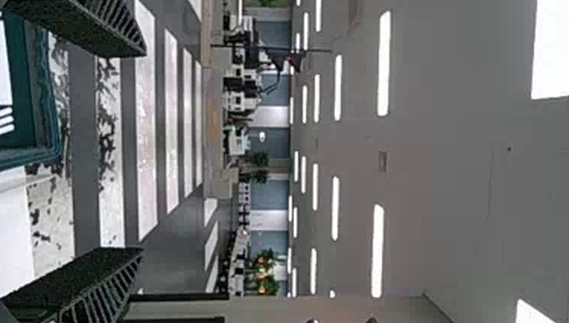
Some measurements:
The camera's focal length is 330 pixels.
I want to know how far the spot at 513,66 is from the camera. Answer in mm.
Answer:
The camera is 2079 millimeters from the spot at 513,66.
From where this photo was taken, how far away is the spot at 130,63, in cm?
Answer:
Roughly 276 centimeters.
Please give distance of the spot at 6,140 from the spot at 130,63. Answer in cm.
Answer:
approx 276 centimeters
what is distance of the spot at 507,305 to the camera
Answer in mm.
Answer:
I'd estimate 2150 millimeters.
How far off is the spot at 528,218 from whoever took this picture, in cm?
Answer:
197 centimeters, roughly.
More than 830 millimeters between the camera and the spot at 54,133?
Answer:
Nope.
